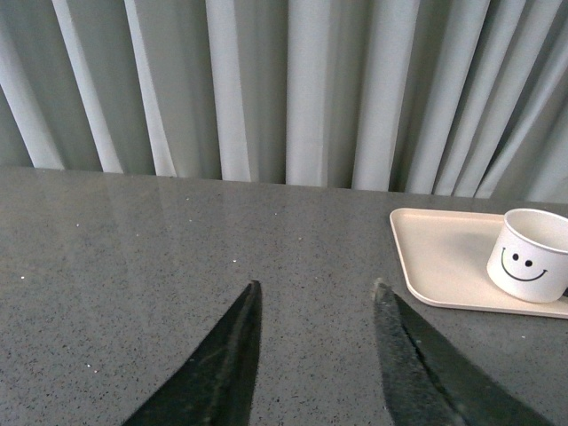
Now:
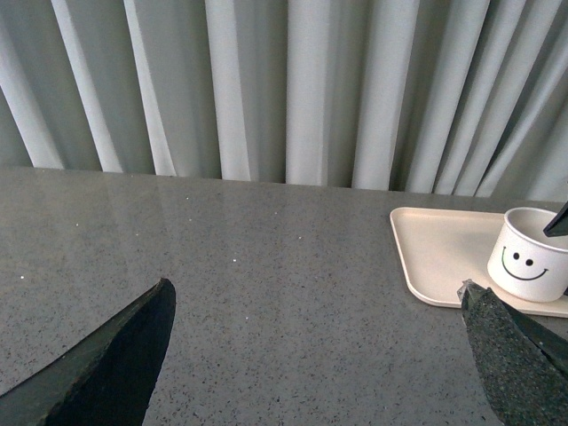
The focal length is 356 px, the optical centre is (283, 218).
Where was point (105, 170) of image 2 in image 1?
[105, 171]
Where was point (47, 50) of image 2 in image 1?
[48, 50]
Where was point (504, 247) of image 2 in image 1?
[503, 248]
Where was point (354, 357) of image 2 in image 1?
[354, 357]
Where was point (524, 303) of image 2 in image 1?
[523, 304]
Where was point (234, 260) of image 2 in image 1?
[234, 261]
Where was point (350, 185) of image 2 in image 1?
[350, 186]
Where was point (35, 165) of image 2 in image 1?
[35, 165]
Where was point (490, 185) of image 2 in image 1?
[489, 186]
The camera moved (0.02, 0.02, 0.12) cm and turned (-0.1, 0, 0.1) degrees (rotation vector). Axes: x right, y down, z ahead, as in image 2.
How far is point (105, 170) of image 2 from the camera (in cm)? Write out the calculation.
In image 1: (105, 171)
Lens distortion: small
Corrected for the turn = (105, 171) rotated by (0.1, 0, -0.1) degrees = (105, 171)
Parallax in y = 171 - 170 = 1 px, too small to triangulate
Estimated depth: about 76.5 cm
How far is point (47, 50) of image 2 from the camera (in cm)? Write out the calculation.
In image 1: (48, 50)
Lens distortion: small
Corrected for the turn = (48, 50) rotated by (0.1, 0, -0.1) degrees = (48, 50)
Parallax in x = 48 - 47 = 1 px, too small to triangulate
Estimated depth: about 65.3 cm
